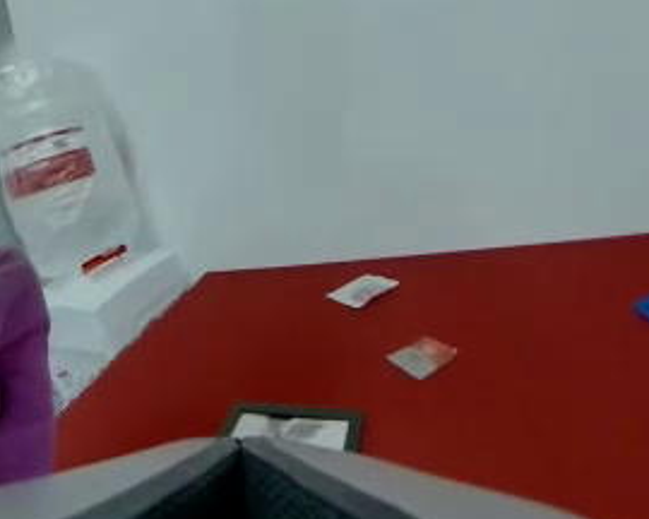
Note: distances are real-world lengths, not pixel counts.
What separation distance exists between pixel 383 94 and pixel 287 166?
0.774 ft

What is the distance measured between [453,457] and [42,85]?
2.788 feet

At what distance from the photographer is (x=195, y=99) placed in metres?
0.710

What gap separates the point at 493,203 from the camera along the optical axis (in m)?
0.705

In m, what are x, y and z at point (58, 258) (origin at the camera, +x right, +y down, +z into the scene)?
(-0.523, -0.002, 0.596)

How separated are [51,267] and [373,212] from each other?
674 millimetres

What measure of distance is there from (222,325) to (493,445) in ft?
1.486

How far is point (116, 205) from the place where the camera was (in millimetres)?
656

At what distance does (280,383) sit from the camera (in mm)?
456

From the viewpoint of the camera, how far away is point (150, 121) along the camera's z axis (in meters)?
0.740

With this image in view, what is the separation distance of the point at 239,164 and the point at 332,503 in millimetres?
753

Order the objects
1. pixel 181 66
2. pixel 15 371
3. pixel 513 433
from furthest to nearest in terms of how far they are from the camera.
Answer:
pixel 181 66 > pixel 513 433 > pixel 15 371

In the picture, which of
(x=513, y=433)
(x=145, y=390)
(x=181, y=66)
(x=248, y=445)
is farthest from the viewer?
(x=181, y=66)

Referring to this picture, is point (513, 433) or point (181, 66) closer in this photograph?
point (513, 433)

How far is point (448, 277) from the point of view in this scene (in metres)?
0.661

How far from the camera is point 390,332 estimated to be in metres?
0.532

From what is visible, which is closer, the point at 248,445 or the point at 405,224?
the point at 248,445

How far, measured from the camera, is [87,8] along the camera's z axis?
0.645m

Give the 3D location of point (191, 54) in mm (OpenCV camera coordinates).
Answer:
(-264, -441, 671)

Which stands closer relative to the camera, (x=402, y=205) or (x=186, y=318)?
(x=186, y=318)

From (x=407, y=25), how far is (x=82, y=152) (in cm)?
65.3

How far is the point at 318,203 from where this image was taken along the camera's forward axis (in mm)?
760

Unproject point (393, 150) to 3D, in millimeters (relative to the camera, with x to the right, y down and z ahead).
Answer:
(135, -208, 698)
